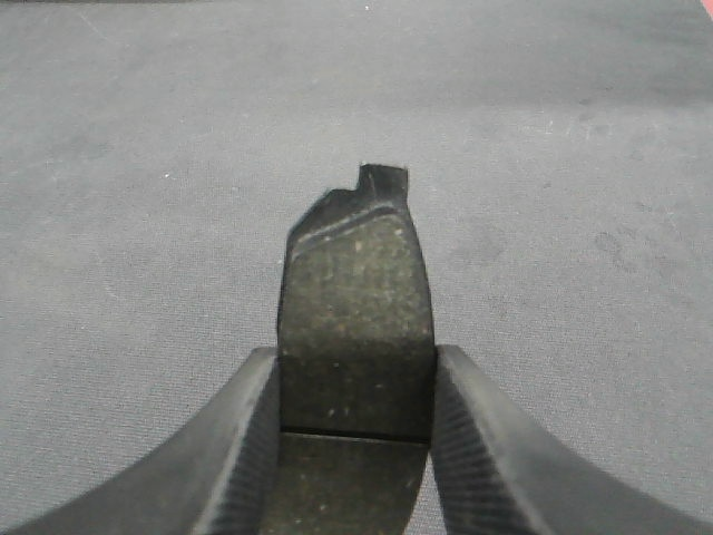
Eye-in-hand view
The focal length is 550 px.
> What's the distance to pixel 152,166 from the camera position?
Looks like 22.7 in.
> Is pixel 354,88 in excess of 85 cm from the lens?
No
